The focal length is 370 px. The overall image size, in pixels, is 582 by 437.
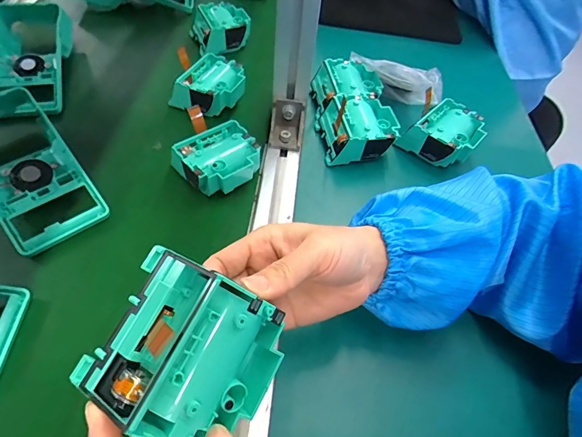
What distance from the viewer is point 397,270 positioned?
0.829 feet

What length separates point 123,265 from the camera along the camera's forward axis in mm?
335

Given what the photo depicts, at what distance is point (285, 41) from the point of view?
1.243ft

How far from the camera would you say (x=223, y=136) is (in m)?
0.39

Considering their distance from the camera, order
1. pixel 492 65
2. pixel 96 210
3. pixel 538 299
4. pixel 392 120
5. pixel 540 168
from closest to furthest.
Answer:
pixel 538 299, pixel 96 210, pixel 392 120, pixel 540 168, pixel 492 65

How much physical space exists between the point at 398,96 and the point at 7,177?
451mm

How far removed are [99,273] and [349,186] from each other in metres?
0.26

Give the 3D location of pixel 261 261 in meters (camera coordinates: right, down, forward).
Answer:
(-0.018, 0.026, 0.226)

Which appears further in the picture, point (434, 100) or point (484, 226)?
point (434, 100)

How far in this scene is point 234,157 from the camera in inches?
14.74

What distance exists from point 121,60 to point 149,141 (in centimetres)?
20.3

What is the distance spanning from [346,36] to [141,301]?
0.58 m

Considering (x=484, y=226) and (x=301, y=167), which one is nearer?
(x=484, y=226)

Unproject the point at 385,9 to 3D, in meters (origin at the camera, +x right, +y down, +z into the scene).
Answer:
(0.167, -0.368, 0.661)

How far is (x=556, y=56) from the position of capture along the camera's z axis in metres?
0.66

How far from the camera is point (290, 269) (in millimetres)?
202

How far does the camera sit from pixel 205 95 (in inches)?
16.93

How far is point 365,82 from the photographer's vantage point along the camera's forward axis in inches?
17.83

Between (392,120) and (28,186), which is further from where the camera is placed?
(392,120)

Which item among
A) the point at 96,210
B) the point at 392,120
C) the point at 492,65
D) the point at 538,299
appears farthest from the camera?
the point at 492,65

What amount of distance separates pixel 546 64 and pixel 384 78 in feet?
1.22

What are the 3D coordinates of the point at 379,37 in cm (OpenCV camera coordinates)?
(14.6, -29.7, 61.4)

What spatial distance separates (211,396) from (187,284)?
54mm
